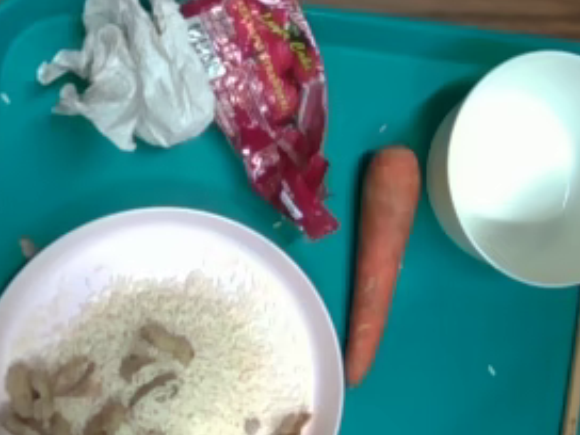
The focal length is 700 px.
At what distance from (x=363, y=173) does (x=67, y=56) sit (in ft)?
0.563

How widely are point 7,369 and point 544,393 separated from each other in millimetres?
304

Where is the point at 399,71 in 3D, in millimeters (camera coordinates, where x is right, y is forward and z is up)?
(60, 400, 81)

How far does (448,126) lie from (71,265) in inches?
8.03

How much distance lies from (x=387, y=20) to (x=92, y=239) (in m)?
0.196

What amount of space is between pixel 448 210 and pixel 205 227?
4.88 inches

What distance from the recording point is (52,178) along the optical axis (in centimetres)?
34.5

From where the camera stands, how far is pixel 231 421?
0.360 meters

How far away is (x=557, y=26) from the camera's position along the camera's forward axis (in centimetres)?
43.2

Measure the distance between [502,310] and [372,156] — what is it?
11.8cm

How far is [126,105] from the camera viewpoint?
296 millimetres

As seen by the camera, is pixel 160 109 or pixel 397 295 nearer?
pixel 160 109

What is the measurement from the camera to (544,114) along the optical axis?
40.3cm

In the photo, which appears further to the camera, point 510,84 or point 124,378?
point 510,84

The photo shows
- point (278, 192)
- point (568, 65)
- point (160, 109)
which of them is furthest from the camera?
point (568, 65)

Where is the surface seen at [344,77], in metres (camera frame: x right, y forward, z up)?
(0.028, 0.390, 0.076)

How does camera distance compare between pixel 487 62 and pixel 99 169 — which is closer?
pixel 99 169

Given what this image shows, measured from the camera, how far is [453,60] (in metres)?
0.408

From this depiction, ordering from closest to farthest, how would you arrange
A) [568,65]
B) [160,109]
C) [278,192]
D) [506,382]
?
[160,109] < [278,192] < [568,65] < [506,382]

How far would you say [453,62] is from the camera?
0.409m

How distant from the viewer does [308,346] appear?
0.371 metres

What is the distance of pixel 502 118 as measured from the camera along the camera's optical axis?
401 mm

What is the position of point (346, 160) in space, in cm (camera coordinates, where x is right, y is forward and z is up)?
(3.0, 38.9, 3.1)
